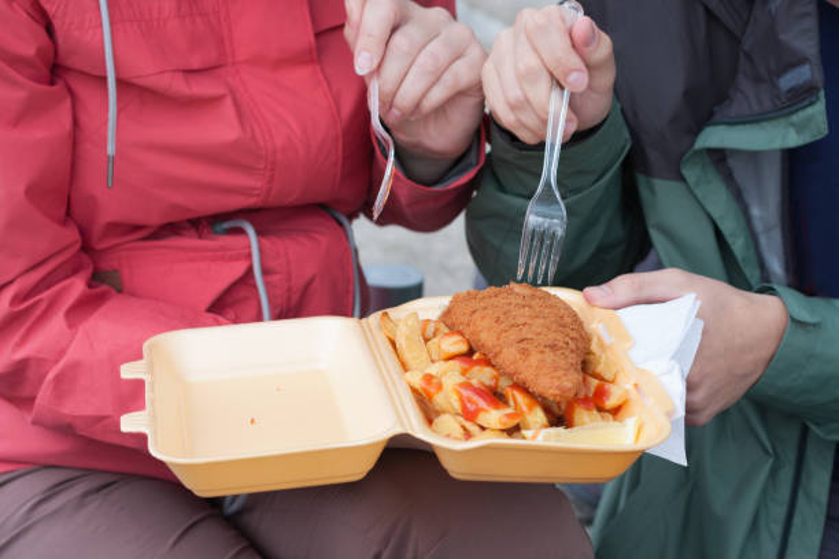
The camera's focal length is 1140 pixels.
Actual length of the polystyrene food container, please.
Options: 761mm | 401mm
401mm
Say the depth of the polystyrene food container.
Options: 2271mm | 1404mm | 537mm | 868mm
868mm
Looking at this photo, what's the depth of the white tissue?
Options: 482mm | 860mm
860mm
